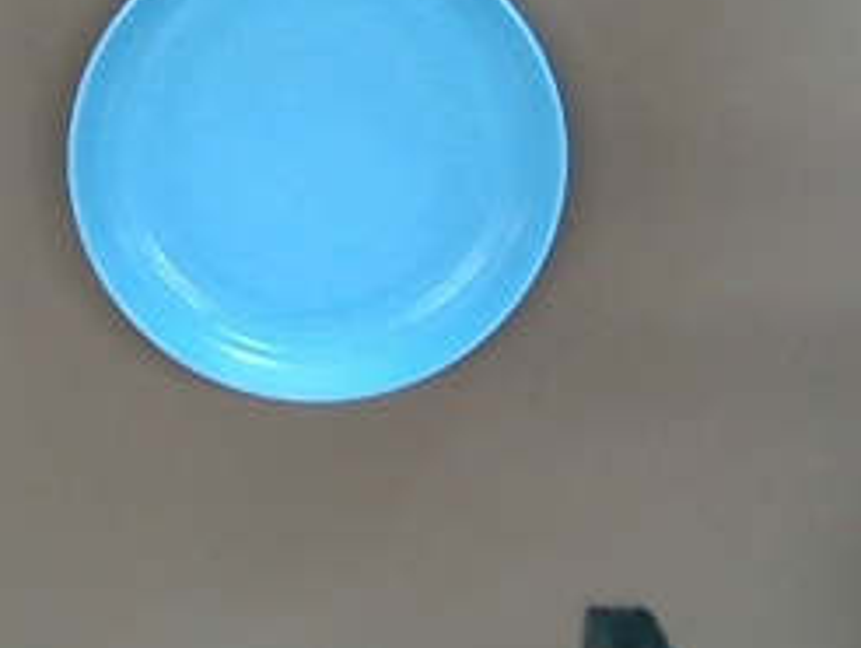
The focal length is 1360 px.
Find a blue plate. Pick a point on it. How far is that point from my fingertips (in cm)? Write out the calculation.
Where the fingertips would meet: at (196, 639), depth ~ 16.4 cm
Blue plate: at (320, 113), depth ~ 55.1 cm
Ahead = object depth - fingertip depth = 55.1 - 16.4 = 38.7 cm
Right of the fingertips ~ 2.5 cm
Down from the fingertips ~ -7.3 cm
Straight-line distance = sqrt(ahead**2 + right**2 + down**2) = sqrt(38.7**2 + 2.5**2 + (-7.3)**2) = 39.5 cm
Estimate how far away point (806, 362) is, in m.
0.575
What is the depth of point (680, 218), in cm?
56.4
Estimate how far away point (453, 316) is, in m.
0.559
